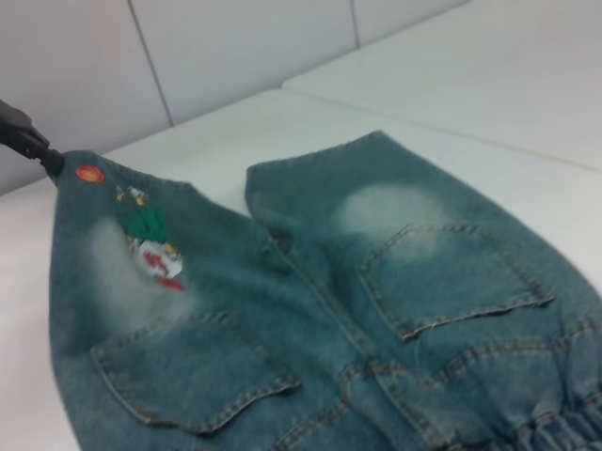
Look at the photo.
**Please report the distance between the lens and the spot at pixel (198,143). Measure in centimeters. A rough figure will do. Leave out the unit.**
84

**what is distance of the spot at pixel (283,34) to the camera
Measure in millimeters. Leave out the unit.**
977

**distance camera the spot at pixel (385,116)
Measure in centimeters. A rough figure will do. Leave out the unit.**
78

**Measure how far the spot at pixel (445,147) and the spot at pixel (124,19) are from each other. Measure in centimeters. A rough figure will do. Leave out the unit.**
51

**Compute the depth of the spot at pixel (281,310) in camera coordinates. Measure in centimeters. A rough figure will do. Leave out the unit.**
46

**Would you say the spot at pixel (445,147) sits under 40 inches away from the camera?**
yep

